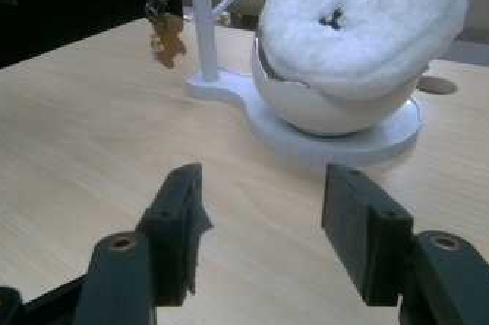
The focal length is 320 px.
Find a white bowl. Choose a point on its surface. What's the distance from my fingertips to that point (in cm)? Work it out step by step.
Where the fingertips would meet: pixel (258, 185), depth ~ 11.2 cm
White bowl: pixel (325, 114), depth ~ 23.3 cm
Forward = object depth - fingertip depth = 23.3 - 11.2 = 12.1 cm
Right of the fingertips ~ 5.9 cm
Down from the fingertips ~ -4.4 cm
Straight-line distance = sqrt(forward**2 + right**2 + down**2) = sqrt(12.1**2 + 5.9**2 + (-4.4)**2) = 14.2 cm
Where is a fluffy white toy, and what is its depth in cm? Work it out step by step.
Position in the image: (352, 41)
Edge pixels: (262, 45), (448, 45)
Size in the image = 448 - 262 = 186 px
True size ~ 12.7 cm
Distance = focal length * true size / size in the image = 320 * 12.7 / 186 = 21.8 cm
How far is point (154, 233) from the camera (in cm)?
7.1
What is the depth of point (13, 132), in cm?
33.6
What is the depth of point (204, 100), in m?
0.366
